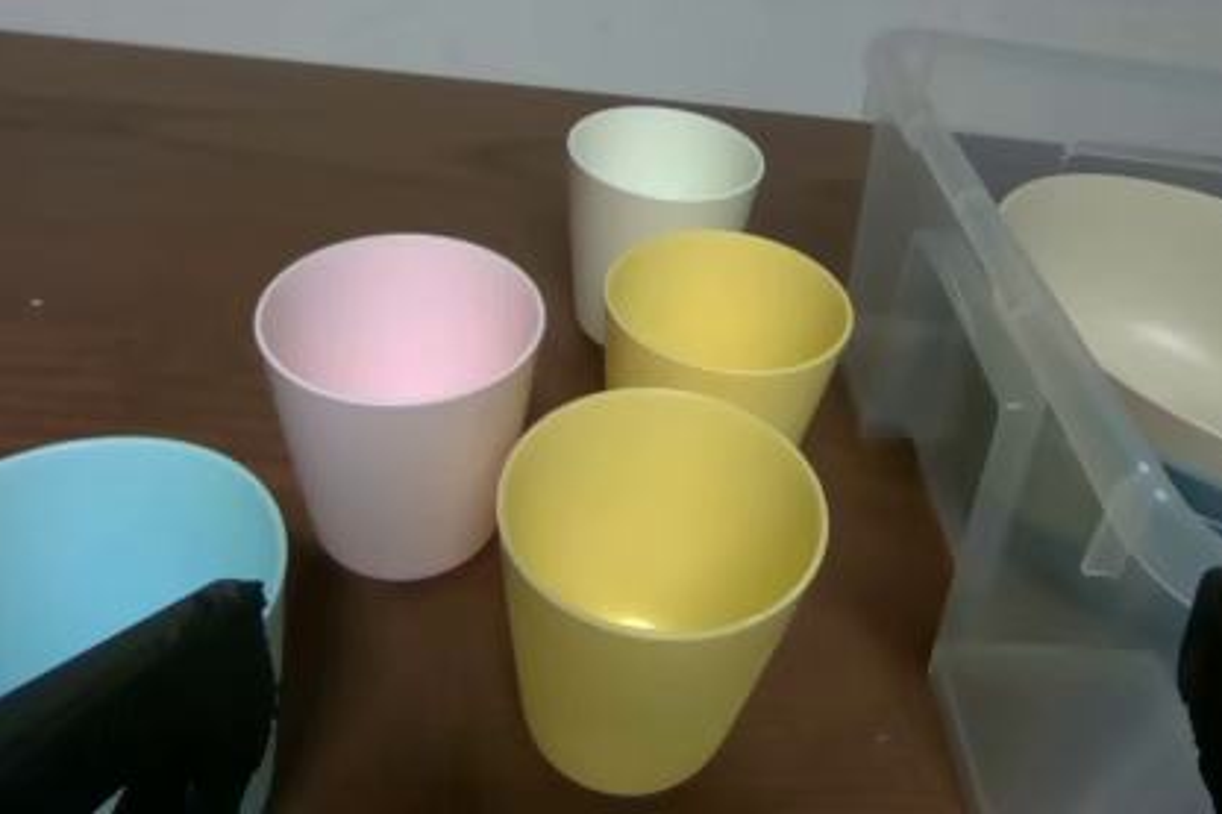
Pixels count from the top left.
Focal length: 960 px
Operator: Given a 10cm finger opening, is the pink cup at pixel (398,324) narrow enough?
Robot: Yes
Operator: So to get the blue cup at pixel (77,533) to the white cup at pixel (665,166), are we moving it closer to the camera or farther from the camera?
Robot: Farther
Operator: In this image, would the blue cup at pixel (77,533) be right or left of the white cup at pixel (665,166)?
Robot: Left
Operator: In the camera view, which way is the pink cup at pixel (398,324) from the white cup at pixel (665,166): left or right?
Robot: Left
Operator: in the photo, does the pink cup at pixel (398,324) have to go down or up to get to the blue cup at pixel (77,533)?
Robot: Down
